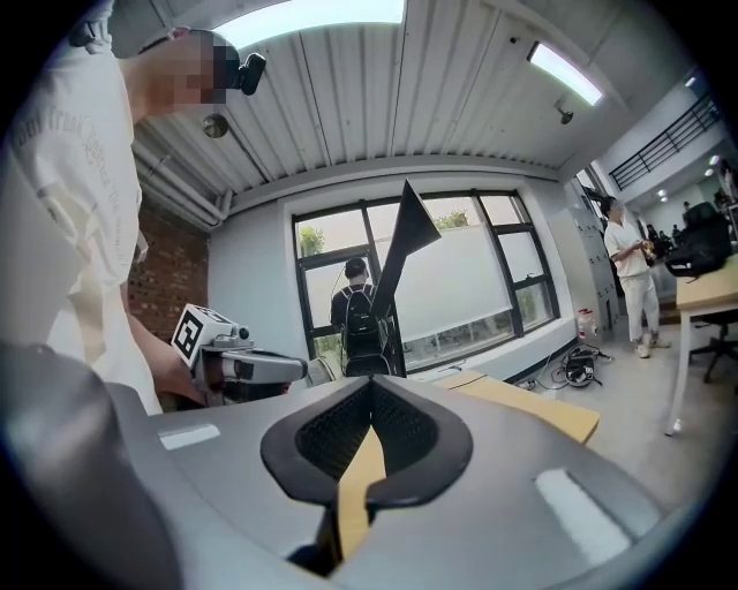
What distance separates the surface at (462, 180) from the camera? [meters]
1.98m
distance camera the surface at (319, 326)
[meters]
1.94m
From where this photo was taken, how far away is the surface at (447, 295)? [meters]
2.01m
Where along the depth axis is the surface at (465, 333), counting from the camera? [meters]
1.97m
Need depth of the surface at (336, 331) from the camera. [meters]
1.92m
